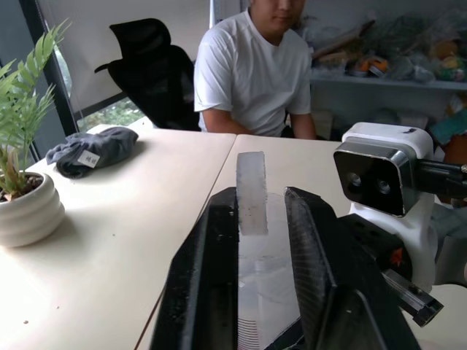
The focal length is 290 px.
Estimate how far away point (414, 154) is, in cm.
13.8
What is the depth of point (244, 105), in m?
0.94
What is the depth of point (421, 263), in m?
0.18
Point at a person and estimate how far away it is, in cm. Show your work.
Location: (252, 73)
Opposite edges: (194, 69), (310, 69)
Size in pixels = 310 − 194 = 116 px
Physical size ≈ 39.6 cm
Depth = focal length × physical size ÷ size in pixels = 290 × 39.6 ÷ 116 = 99.0 cm
